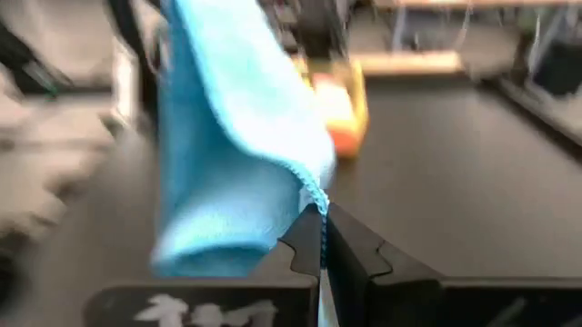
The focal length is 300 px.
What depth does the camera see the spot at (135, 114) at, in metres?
0.530 m
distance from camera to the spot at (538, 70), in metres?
2.250 m
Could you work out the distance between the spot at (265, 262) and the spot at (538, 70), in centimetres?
299.6 cm
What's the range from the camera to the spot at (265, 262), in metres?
0.063 m
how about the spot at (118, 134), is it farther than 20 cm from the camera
Yes
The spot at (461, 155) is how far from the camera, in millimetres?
425 mm
